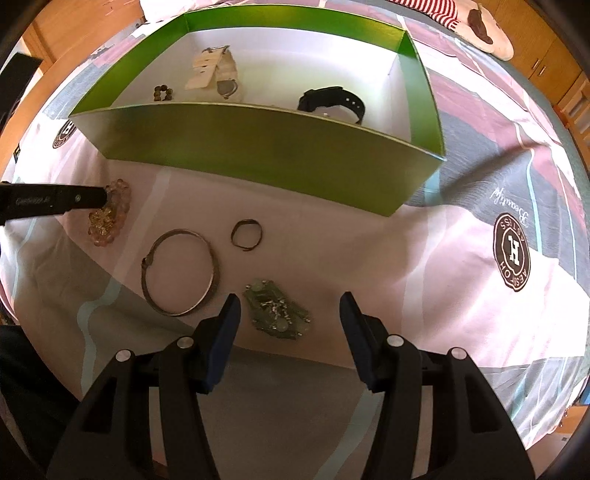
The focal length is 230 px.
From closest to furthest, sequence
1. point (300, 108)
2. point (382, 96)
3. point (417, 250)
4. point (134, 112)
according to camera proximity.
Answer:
point (134, 112) → point (417, 250) → point (300, 108) → point (382, 96)

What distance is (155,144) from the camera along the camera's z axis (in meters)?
0.132

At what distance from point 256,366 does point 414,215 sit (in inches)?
5.87

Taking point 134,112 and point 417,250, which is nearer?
point 134,112

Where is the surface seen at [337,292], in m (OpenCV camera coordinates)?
(0.029, 0.033, 0.138)

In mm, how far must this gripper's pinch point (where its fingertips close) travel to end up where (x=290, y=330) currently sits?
18

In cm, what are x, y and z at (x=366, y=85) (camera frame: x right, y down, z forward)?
(8.3, -17.1, 19.8)

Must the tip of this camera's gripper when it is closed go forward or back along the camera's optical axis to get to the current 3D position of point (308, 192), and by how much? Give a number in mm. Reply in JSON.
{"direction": "forward", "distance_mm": 24}

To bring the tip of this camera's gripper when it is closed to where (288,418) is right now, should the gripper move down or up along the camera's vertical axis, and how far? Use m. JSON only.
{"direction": "down", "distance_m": 0.077}

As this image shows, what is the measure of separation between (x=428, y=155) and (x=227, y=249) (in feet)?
0.422

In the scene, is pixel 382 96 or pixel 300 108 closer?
pixel 300 108

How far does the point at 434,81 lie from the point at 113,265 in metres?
0.435

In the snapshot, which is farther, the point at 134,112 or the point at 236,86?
the point at 236,86

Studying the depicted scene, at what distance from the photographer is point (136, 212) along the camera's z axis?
15.1 cm

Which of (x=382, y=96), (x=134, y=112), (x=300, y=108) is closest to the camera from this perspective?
(x=134, y=112)

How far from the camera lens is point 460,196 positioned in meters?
0.146

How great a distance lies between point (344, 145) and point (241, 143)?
5.8 centimetres

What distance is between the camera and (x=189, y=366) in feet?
0.212

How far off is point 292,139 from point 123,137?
0.136 m

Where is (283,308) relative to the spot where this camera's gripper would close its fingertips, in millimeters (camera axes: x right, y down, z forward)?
(-6, 4, 3)

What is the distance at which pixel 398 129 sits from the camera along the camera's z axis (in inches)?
6.32

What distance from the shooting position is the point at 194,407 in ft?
0.155

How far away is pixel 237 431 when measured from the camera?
10.8cm

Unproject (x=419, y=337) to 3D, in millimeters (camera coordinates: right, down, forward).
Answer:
(87, 66, 126)

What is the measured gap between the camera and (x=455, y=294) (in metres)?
0.136

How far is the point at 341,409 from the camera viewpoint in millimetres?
115

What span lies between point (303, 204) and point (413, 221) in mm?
80
